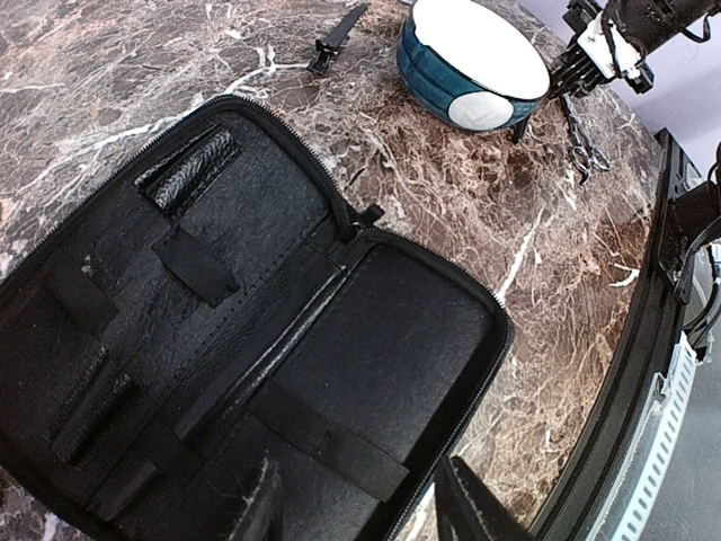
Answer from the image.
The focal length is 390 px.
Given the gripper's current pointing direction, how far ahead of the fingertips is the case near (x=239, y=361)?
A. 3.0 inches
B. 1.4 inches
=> A
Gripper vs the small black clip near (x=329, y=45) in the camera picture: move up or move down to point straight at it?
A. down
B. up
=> B
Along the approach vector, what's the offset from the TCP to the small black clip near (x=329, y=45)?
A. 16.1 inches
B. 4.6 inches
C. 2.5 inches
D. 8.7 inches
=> D
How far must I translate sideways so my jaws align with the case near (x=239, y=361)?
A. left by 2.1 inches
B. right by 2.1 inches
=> A
